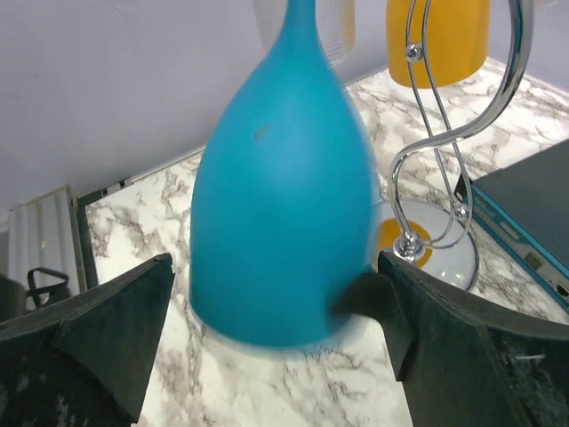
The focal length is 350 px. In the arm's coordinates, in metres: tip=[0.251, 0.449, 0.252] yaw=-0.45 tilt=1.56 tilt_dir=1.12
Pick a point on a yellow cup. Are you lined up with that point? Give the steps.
Yellow cup: at (457, 24)
Spot straight below the gripper: (273, 261)
Offset right in the picture ≈ 0.135 m
Offset up in the picture ≈ 0.191 m
Picture right, in the arm's axes = (cos(yaw), sin(yaw)) = (cos(-0.45), sin(-0.45)) = (0.900, -0.435)
Picture up, in the arm's axes = (-sin(yaw), cos(yaw)) = (0.435, 0.900)
Move = offset right × picture right + offset up × picture up = 0.135 × (0.900, -0.435) + 0.191 × (0.435, 0.900) = (0.205, 0.113) m
Goal = tip + move = (0.251, 0.449) + (0.205, 0.113) = (0.456, 0.562) m
Length of the move = √(0.205² + 0.113²) = 0.234 m
Lined up (within 0.02 m)? 0.234 ≥ 0.02, so no
